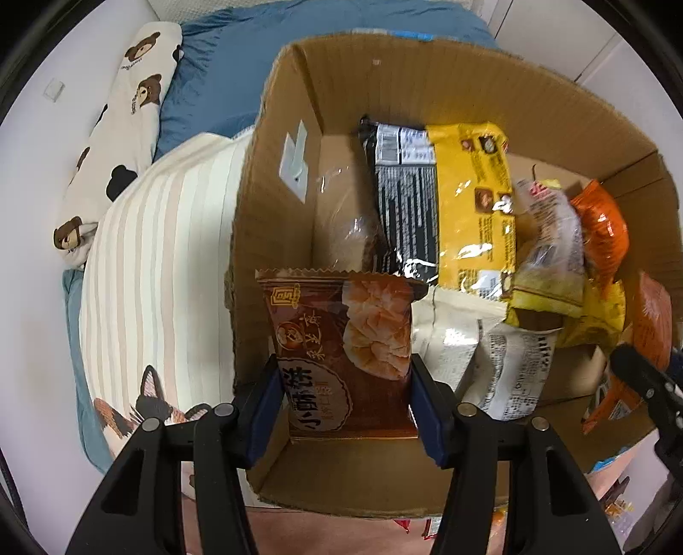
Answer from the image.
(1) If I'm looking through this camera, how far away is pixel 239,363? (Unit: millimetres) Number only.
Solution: 103
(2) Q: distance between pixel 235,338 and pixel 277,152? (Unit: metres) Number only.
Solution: 0.097
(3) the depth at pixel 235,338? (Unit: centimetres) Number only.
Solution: 10.2
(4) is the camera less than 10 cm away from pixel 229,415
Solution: Yes
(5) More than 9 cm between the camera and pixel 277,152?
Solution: Yes
